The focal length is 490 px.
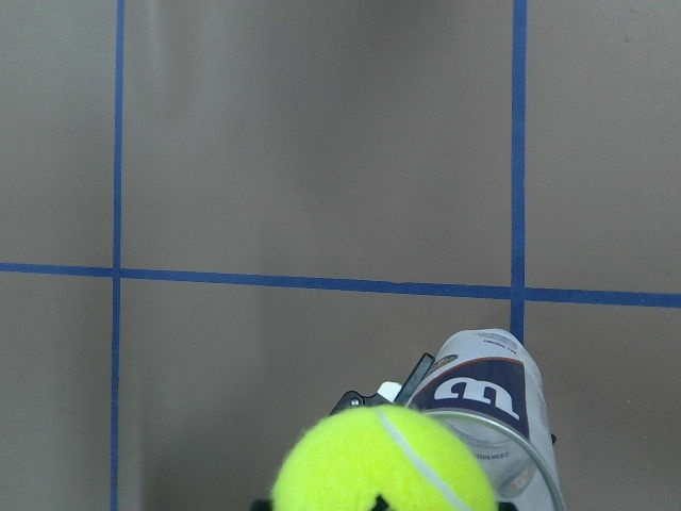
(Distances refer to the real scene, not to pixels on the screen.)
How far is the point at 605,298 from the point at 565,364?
0.06 m

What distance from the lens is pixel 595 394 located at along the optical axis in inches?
14.31

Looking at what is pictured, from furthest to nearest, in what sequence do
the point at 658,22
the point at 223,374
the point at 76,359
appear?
1. the point at 76,359
2. the point at 223,374
3. the point at 658,22

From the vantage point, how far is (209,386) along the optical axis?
1.587ft

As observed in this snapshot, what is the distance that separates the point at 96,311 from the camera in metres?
0.53

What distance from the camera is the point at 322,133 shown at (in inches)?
17.22

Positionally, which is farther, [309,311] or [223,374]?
[223,374]

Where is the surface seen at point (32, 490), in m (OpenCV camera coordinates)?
(-0.362, 0.278, 0.573)

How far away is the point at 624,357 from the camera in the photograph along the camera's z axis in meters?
0.36

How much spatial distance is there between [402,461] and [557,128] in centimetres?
32.5

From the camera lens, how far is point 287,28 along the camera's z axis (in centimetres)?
44.8

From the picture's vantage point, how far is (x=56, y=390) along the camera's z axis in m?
0.56

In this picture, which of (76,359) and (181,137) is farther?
(76,359)

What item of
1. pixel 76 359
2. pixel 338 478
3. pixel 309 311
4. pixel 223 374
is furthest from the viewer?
pixel 76 359

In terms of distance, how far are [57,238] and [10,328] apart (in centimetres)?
13.3

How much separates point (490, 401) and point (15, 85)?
629 millimetres

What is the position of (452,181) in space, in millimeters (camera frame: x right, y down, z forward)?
(91, -59, 398)

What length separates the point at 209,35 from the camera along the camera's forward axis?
47.8cm

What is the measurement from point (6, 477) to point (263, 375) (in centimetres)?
38.5

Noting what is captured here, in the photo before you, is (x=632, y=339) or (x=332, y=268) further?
(x=332, y=268)

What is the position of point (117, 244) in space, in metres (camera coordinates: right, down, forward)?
(-0.237, -0.010, 0.522)

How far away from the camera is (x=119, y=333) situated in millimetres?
523

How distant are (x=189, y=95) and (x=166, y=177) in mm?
85
